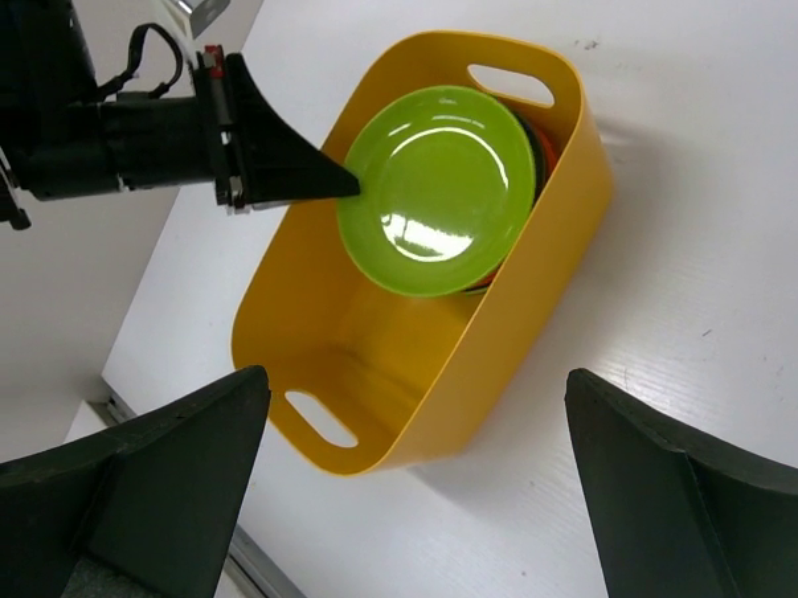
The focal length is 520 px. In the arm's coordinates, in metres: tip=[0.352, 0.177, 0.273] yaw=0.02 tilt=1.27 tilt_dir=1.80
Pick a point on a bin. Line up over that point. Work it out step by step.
Bin: at (530, 277)
Going straight down, the gripper lands at: (633, 444)
Offset right in the image ≈ -0.034 m
Offset up in the image ≈ 0.101 m
Image right, in the arm's axes = (cos(yaw), sin(yaw)) = (cos(0.02), sin(0.02)) = (1.000, 0.020)
Image up, in the arm's axes = (-sin(yaw), cos(yaw)) = (-0.020, 1.000)
Move = offset right × image right + offset up × image up = -0.034 × (1.000, 0.020) + 0.101 × (-0.020, 1.000) = (-0.036, 0.100) m
Target = tip + move = (0.352, 0.177) + (-0.036, 0.100) = (0.316, 0.277) m
Distance to move = √((-0.036)² + 0.100²) = 0.106 m
Lined up already (within 0.02 m)? 0.106 ≥ 0.02, so no
